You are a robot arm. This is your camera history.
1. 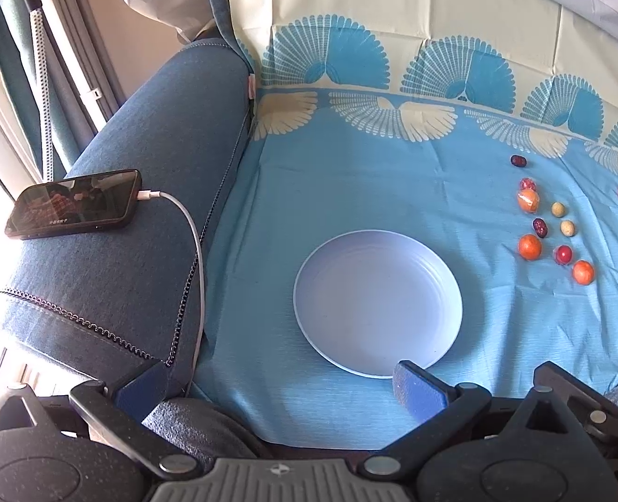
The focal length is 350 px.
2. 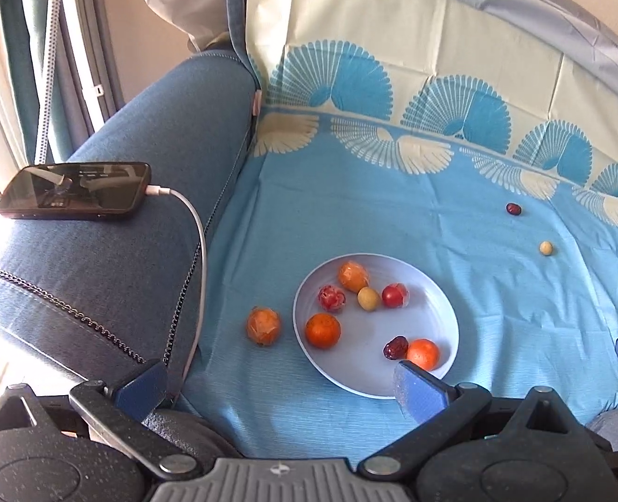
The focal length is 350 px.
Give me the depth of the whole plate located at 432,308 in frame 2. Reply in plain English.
The camera's distance to the whole plate located at 432,308 in frame 2 comes out to 0.413 m.
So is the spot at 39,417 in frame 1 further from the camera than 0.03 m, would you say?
yes
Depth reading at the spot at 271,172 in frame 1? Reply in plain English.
The scene depth at the spot at 271,172 in frame 1 is 0.551 m.
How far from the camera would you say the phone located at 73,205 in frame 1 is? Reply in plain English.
The scene depth at the phone located at 73,205 in frame 1 is 0.292 m.
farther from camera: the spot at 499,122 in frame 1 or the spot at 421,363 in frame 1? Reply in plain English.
Given the spot at 499,122 in frame 1 and the spot at 421,363 in frame 1, the farther one from the lens is the spot at 499,122 in frame 1.
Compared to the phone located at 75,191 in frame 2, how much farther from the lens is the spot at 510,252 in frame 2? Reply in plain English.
Compared with the phone located at 75,191 in frame 2, the spot at 510,252 in frame 2 is farther from the lens by 0.247 m.
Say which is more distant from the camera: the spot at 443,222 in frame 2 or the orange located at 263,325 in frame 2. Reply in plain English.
Comparing the spot at 443,222 in frame 2 with the orange located at 263,325 in frame 2, the object at greater depth is the spot at 443,222 in frame 2.
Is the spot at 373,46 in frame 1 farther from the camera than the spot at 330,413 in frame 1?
yes
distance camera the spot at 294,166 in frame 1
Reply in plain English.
Relative to the camera, the spot at 294,166 in frame 1 sits at a depth of 0.564 m.
